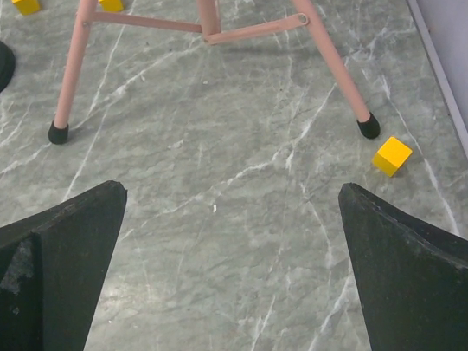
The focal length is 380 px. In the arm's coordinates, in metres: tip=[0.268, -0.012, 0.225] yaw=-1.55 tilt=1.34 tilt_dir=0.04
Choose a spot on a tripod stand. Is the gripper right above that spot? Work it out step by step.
Tripod stand: pixel (306, 17)
Where the gripper would land: (256, 270)
Offset right in the image ≈ 0.050 m
Offset up in the image ≈ 0.179 m
Image right, in the arm's axes = (cos(yaw), sin(yaw)) = (cos(-1.55), sin(-1.55)) = (0.021, -1.000)
Image up, in the arm's axes = (-sin(yaw), cos(yaw)) = (1.000, 0.021)
Move = offset right × image right + offset up × image up = 0.050 × (0.021, -1.000) + 0.179 × (1.000, 0.021) = (0.180, -0.046) m
Goal = tip + move = (0.268, -0.012) + (0.180, -0.046) = (0.448, -0.058) m
Length of the move = √(0.180² + (-0.046)²) = 0.186 m
Lined up (within 0.02 m)? 0.186 ≥ 0.02, so no
